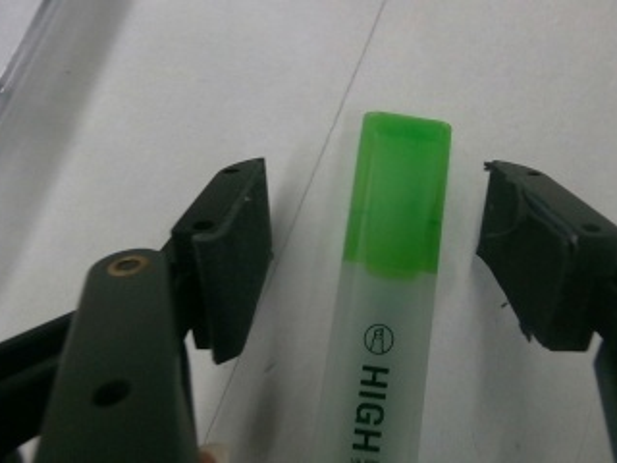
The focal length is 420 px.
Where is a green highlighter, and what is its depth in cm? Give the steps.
Location: (371, 411)
Edge pixels: (339, 286), (433, 300)
Size in pixels = sqrt((433 - 339)^2 + (300 - 286)^2) = 95 px
Real size: about 2.3 cm
Distance from the camera = focal length * real size / size in pixels = 420 * 2.3 / 95 = 10.2 cm
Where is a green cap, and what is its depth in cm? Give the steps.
Location: (398, 193)
Edge pixels: (388, 277), (408, 116)
Size in pixels = sqrt((408 - 388)^2 + (277 - 116)^2) = 162 px
Real size: about 4.1 cm
Distance from the camera = focal length * real size / size in pixels = 420 * 4.1 / 162 = 10.6 cm
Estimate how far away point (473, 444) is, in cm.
10.8
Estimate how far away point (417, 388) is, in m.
0.100
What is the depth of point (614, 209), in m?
0.118
